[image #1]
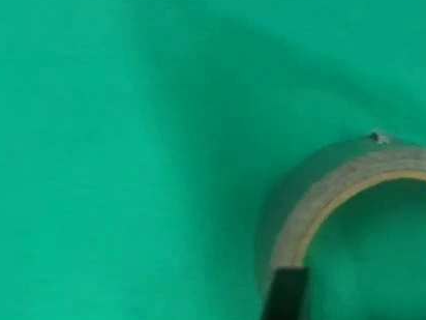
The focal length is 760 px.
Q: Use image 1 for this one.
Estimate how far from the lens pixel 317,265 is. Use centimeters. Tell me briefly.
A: That's 30.0 cm.
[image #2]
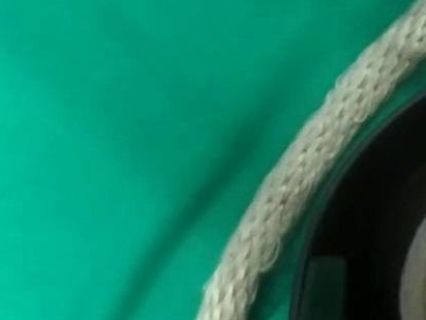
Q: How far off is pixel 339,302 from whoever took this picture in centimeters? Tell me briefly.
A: The camera is 13.6 cm from pixel 339,302.
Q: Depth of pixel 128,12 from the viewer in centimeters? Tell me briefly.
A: About 26.6 cm from the camera.
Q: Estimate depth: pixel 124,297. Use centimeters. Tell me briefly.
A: Its depth is about 27.0 cm.
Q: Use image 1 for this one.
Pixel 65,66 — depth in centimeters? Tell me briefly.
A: Roughly 29.5 cm from the viewpoint.
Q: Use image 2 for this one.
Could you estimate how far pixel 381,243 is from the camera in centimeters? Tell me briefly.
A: I'd say 23.8 cm.
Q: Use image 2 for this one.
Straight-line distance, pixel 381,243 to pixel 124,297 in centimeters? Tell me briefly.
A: Around 9.1 cm, point to point.
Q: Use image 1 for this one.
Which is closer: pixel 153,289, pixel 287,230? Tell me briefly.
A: Should be pixel 287,230.
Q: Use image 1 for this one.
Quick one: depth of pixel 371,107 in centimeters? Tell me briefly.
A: Roughly 29.9 cm.
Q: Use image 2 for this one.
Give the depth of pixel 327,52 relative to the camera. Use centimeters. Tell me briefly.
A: It's roughly 26.1 cm from the lens.
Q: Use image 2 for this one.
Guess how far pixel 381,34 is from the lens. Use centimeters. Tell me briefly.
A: 25.9 cm, roughly.
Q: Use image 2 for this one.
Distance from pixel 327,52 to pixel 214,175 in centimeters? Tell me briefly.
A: Around 5.7 cm.
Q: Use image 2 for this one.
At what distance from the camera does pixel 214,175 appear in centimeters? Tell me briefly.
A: I'd say 26.6 cm.
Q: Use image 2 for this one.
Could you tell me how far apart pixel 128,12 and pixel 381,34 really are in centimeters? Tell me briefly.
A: 8.5 cm or so.
